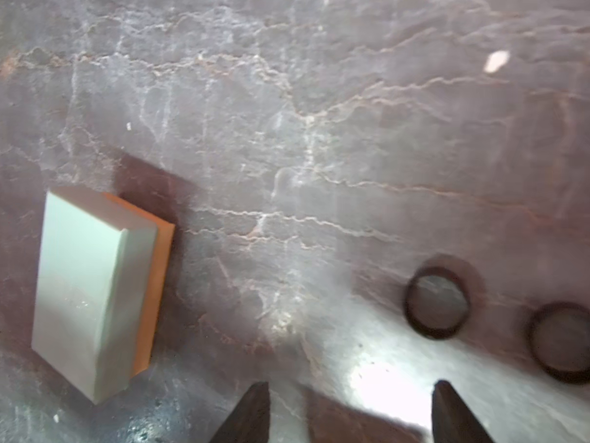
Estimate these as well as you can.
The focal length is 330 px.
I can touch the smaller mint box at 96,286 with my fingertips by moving eleven centimetres left, zero centimetres up and five centimetres forward.
